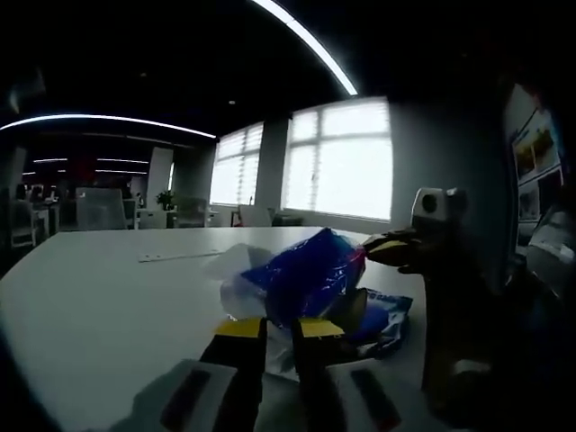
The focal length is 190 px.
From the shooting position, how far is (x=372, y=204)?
2.332 m

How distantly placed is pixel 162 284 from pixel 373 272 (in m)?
0.547

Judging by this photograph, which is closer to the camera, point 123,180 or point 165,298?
point 165,298

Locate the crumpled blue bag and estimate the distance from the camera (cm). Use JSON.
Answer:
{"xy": [310, 276], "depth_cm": 15.6}

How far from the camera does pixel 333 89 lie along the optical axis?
253.6cm

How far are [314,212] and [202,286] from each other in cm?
269.9

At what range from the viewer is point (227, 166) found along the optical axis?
14.794 ft

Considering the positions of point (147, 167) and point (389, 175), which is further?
point (147, 167)

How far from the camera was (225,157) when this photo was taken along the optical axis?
4591 millimetres

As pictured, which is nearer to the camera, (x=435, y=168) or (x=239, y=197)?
(x=435, y=168)

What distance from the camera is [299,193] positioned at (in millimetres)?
3162

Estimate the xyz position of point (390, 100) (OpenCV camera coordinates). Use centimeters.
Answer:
(150.3, -183.6, 195.2)

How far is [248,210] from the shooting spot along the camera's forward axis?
2.129 metres

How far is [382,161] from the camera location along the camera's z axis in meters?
2.194

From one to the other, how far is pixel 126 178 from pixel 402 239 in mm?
6412

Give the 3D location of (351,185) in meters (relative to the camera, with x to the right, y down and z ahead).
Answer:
(0.936, -0.606, 2.531)

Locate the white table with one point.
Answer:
[108,297]

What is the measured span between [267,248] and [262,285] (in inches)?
23.82

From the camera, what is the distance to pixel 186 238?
0.749 m
